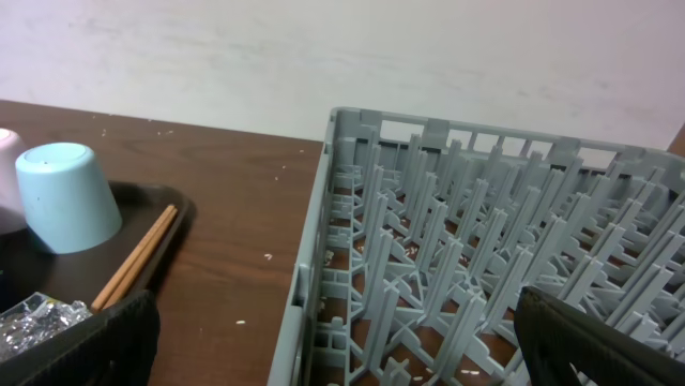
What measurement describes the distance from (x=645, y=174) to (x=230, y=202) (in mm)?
536

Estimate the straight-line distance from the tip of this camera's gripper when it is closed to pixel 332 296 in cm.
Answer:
22.2

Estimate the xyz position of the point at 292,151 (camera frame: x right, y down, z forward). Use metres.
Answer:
(-0.076, -0.065, 0.570)

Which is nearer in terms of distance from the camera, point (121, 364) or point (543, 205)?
point (121, 364)

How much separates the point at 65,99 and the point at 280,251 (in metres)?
0.54

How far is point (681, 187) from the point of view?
428mm

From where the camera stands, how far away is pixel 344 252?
0.36 metres

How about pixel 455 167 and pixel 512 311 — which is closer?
pixel 512 311

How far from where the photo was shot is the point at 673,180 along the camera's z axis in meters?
0.43

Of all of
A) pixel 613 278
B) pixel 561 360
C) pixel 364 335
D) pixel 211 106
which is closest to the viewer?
pixel 561 360

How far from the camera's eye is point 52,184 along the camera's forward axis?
0.30 meters

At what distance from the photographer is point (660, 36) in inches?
19.32

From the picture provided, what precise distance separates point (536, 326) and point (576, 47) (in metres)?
0.57

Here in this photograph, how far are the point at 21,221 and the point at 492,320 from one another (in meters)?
0.46

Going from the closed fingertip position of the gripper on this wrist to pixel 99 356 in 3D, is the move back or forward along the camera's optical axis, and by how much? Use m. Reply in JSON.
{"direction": "back", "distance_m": 0.028}

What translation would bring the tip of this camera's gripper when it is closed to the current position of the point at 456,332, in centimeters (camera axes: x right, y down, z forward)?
(7.9, 6.0, 13.8)

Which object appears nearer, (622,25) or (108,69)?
(622,25)

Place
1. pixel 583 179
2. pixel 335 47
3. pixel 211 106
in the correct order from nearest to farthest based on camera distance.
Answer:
pixel 583 179 < pixel 335 47 < pixel 211 106

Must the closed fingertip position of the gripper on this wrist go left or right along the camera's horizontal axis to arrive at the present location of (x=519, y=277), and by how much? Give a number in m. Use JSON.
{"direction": "right", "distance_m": 0.141}

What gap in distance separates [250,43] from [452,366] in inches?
20.13

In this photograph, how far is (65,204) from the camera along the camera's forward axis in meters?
0.31

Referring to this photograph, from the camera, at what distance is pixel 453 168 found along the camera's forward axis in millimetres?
453

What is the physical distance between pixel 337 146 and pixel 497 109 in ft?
0.91

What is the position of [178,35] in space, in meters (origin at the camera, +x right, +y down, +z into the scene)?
(-0.254, -0.245, 0.544)

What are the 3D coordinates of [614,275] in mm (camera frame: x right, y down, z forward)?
(294, 89, 367)

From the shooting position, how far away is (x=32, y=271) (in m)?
0.30

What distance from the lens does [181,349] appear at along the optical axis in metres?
0.26
